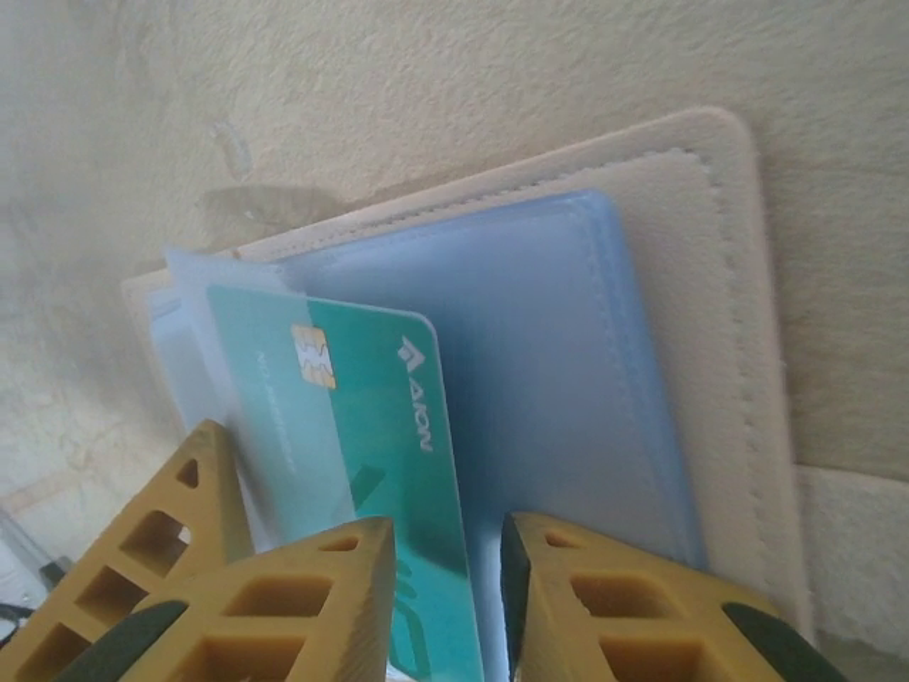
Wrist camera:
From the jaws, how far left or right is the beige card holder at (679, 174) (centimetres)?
right by 2.5 centimetres
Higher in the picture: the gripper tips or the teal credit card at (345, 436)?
the teal credit card at (345, 436)
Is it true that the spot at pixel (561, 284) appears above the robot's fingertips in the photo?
yes
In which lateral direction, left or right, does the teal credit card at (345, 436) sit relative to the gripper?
left
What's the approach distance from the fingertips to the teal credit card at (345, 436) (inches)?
approx. 0.5 inches
